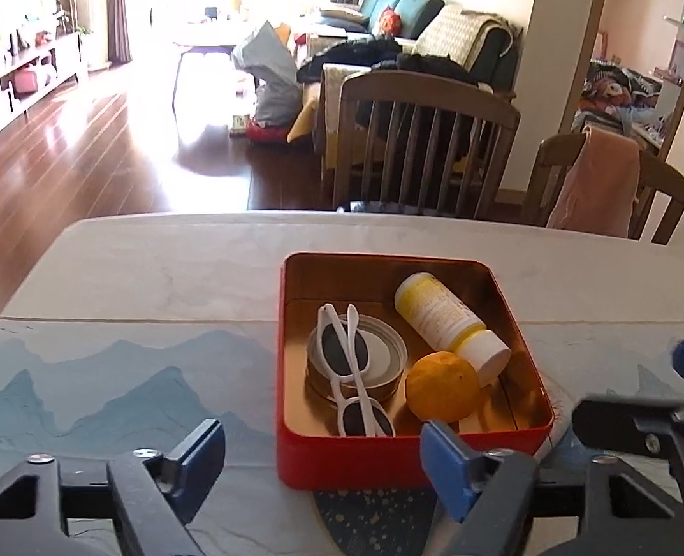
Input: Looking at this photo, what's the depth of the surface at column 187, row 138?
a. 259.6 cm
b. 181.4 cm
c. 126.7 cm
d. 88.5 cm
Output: a.
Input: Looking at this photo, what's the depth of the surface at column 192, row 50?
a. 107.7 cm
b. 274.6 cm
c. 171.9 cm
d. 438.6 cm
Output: b.
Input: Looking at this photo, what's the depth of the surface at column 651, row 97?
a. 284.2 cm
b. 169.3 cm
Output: a.
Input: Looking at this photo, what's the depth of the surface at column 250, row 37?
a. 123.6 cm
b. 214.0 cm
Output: b.
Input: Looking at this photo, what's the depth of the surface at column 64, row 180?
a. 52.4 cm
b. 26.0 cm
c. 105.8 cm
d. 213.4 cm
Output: d.
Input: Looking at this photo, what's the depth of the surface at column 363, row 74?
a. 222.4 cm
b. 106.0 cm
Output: b.
